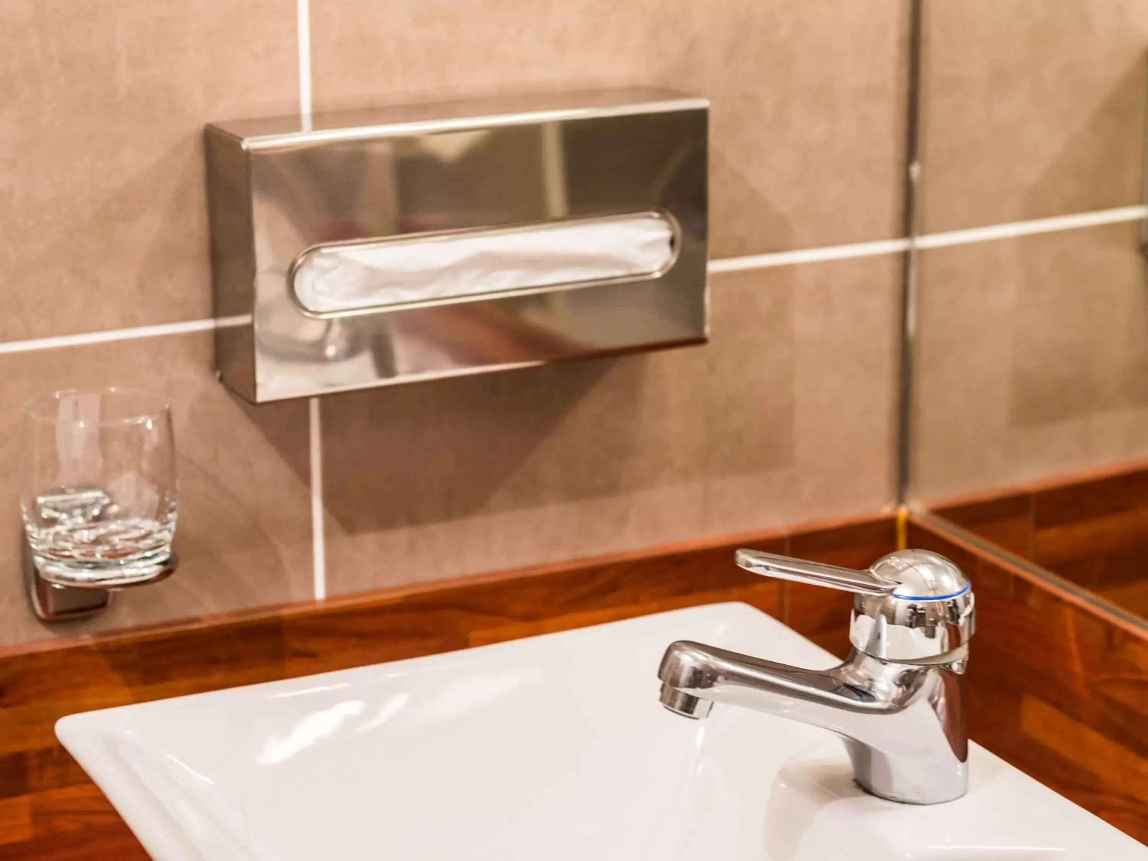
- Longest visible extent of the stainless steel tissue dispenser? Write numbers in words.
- Twenty-four centimetres
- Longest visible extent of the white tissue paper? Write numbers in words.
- Nineteen centimetres
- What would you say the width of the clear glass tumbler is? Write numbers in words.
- Seven centimetres
